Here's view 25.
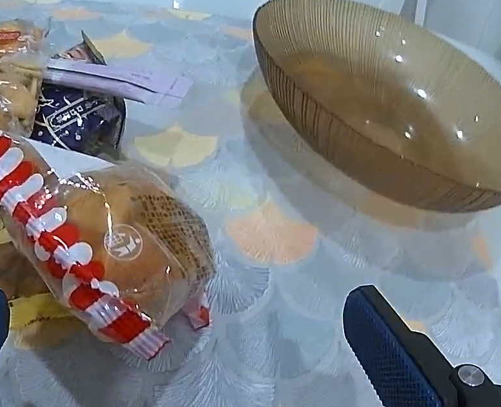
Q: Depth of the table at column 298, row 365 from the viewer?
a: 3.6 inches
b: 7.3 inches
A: b
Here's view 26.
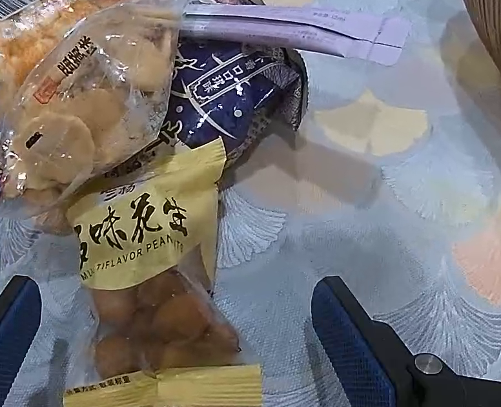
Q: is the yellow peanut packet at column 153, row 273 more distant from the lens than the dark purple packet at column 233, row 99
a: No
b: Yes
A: a
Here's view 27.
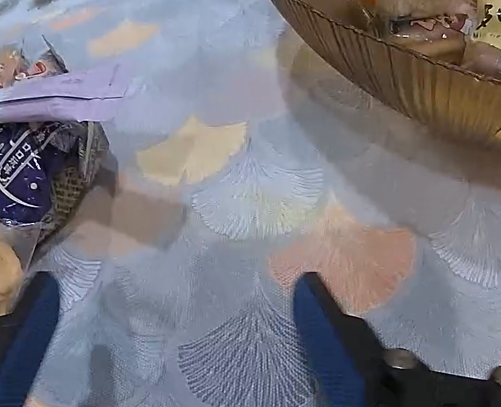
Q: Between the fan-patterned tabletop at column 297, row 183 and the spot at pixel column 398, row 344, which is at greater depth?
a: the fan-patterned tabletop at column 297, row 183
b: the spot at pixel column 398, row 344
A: a
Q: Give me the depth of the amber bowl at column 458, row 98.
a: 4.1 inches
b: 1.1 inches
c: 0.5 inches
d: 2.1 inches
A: a
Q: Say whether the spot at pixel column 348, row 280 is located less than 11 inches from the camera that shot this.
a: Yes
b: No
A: a
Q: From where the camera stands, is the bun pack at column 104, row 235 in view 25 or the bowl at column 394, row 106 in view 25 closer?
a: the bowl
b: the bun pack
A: b
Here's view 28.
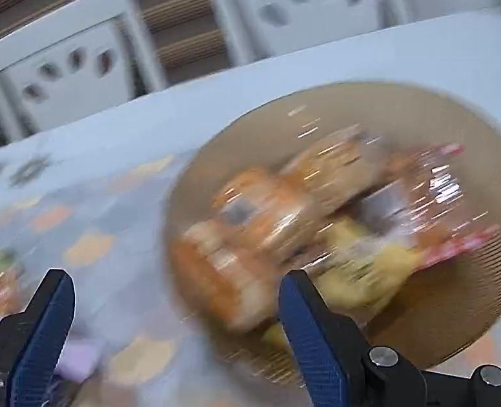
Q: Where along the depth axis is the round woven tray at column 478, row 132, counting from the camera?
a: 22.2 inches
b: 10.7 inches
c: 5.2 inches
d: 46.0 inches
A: b
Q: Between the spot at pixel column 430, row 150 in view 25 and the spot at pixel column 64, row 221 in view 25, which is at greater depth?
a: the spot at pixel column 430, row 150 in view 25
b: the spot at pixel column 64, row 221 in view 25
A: a
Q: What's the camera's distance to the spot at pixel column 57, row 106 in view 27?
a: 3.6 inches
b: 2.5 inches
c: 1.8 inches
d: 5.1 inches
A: d
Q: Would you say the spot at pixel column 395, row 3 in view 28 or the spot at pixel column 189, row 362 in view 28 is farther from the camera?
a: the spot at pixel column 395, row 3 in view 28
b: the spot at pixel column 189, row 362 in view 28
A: a
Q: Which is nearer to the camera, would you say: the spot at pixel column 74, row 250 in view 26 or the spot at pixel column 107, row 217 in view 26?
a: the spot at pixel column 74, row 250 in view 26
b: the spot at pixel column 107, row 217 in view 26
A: b
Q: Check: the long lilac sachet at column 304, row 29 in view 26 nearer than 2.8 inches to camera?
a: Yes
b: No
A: b
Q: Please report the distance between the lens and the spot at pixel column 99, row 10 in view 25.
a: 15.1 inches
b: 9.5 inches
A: a
